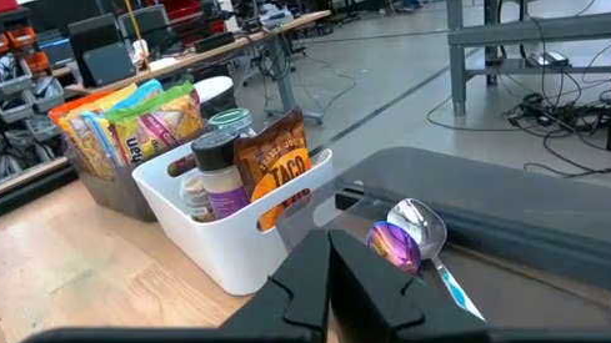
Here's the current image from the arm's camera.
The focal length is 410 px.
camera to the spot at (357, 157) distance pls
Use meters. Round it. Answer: The spot at (357, 157) sits about 2.53 m away.
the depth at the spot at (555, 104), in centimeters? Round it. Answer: About 247 cm.
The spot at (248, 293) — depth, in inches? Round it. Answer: 13 in.
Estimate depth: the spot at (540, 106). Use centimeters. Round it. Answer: 250 cm, roughly.
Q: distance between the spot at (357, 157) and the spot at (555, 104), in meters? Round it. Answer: I'd say 1.20 m.
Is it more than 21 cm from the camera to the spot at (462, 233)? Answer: Yes.
